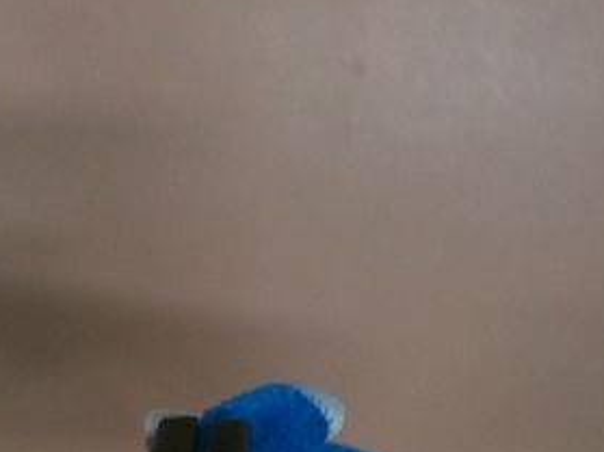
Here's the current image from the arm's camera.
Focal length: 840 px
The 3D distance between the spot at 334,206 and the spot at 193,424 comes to 372 mm.
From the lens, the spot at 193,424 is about 158 mm away.
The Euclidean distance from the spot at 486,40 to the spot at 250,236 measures 190 mm.
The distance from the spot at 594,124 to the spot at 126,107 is 292 mm.
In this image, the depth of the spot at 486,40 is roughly 516 mm.
